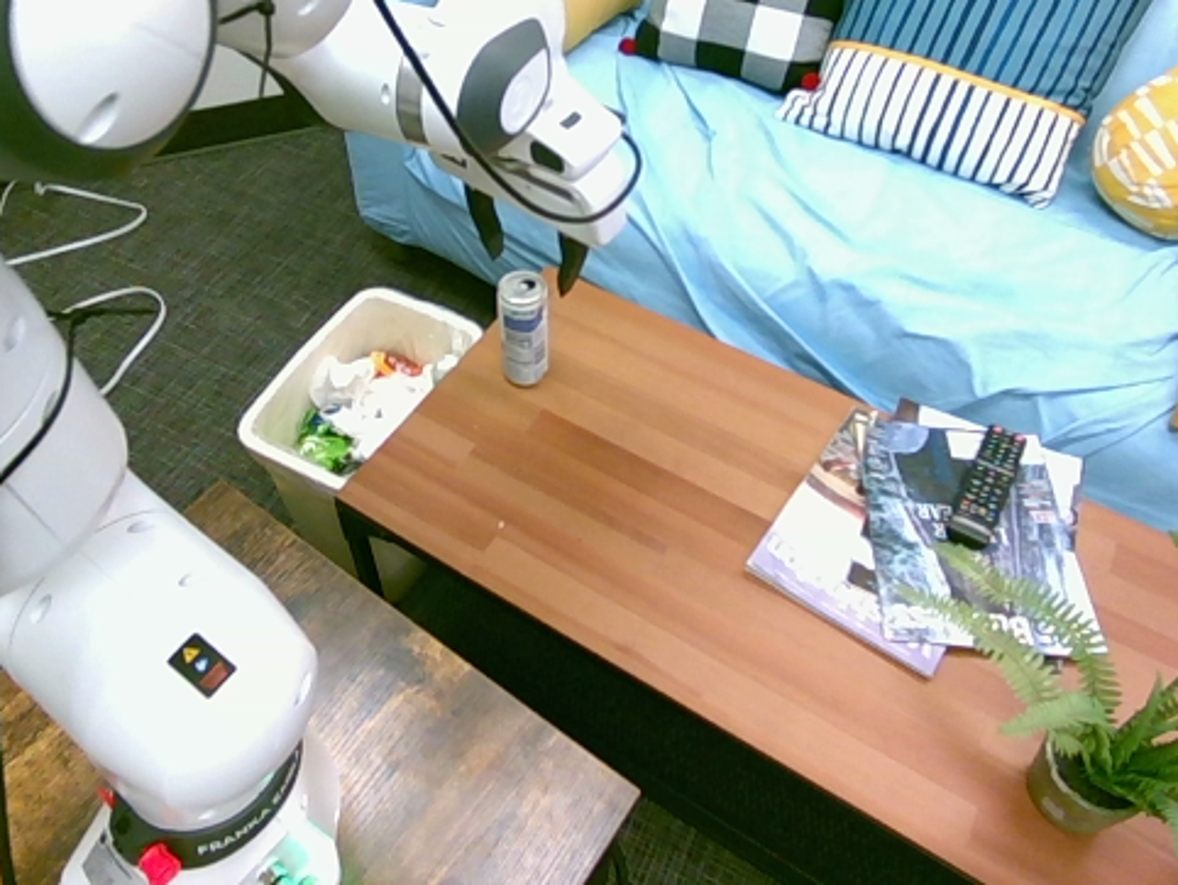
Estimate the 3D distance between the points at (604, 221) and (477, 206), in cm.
16.7
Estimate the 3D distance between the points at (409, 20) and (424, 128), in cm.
7.2
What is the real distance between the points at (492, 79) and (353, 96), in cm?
10.1
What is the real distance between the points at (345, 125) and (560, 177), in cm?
17.3
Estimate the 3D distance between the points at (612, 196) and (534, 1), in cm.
17.2
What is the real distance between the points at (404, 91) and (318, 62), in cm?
6.5
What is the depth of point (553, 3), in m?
0.689
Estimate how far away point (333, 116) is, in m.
0.686
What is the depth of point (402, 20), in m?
0.650
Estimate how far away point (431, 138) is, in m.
0.657
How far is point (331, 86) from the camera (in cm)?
66.5
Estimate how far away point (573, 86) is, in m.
0.772
